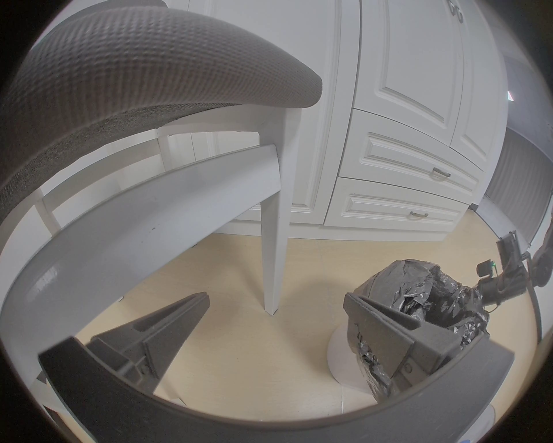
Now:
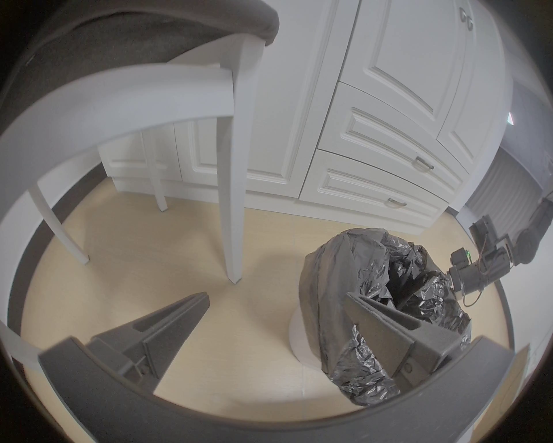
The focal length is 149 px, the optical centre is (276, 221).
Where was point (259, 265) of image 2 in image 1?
[293, 295]
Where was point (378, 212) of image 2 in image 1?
[401, 227]
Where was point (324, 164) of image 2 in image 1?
[346, 190]
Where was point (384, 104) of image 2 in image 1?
[398, 124]
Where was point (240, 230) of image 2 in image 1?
[281, 274]
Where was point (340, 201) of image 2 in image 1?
[363, 222]
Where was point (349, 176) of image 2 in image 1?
[370, 197]
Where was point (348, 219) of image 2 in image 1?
[372, 236]
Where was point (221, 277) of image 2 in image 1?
[258, 309]
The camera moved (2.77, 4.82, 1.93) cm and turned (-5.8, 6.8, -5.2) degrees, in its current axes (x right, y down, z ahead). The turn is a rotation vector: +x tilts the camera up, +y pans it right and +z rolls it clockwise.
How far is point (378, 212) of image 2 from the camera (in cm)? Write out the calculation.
Same point in image 1: (401, 227)
Lens distortion: too large to triangulate
Depth ~ 54.4 cm
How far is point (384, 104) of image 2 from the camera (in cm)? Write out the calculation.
Same point in image 1: (398, 124)
Lens distortion: too large to triangulate
Depth ~ 27.2 cm
